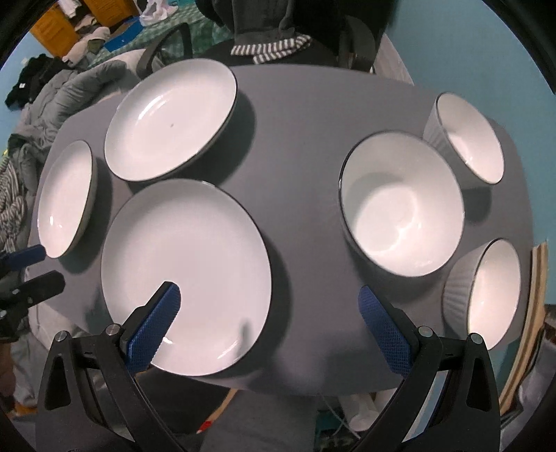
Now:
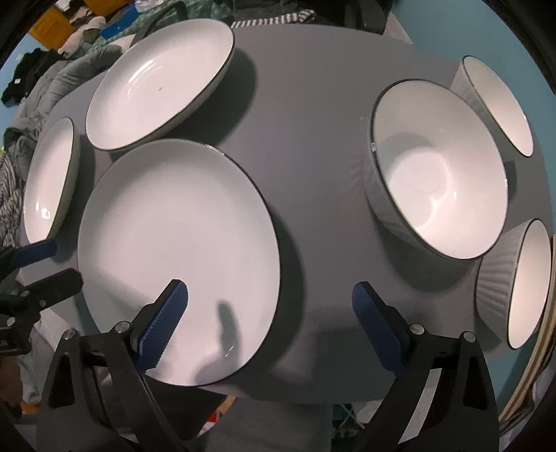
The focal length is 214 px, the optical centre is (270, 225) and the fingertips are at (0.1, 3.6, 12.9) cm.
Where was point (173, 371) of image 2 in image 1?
[177, 369]
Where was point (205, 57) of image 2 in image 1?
[211, 98]
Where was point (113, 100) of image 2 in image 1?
[128, 131]
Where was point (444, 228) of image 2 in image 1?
[407, 251]
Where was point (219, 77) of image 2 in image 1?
[226, 123]
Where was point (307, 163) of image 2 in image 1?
[296, 200]
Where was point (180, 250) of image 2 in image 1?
[188, 268]
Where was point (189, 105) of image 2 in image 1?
[202, 150]
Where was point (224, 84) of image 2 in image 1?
[229, 128]
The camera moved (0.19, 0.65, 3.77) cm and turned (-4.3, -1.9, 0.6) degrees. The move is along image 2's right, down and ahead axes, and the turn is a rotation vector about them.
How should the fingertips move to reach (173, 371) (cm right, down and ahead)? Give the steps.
Match in image 1: (177, 369)
Lens distortion: significant, but it mostly cancels in the depth
Without the rotation = (177, 369) rotated by (4.3, 1.9, -0.6) degrees = (191, 346)
Disparity in y = 346 - 371 = -25 px
Pixels from centre = 346 - 225 = 121 px
Depth = (focal length * move down - pixels from centre * move ahead) / disparity = (214 * 0.65 - 121 * 3.77) / (-25) = (139.1 - 456.17) / (-25) = -317.07 / (-25) = 12.7 cm
Right of the camera: about -7.7 cm
Down from the camera: about 11.5 cm
Offset = (right, down, depth) - fingertips = (-7.7, 11.5, 12.7) - (0.1, 3.6, 12.9) = (-7.8, 7.9, -0.2) cm
If I closed now, would that point be between the fingertips? no
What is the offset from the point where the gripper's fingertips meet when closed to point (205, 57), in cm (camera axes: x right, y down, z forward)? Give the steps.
Match in image 1: (211, 98)
Lens distortion: too large to triangulate
Depth: about 14.6 cm
Right of the camera: about -6.0 cm
Down from the camera: about -15.6 cm
Offset = (right, down, depth) - fingertips = (-6.0, -15.6, 14.6) - (0.1, 3.6, 12.9) = (-6.1, -19.2, 1.7) cm
If I closed now, would that point be between the fingertips? no
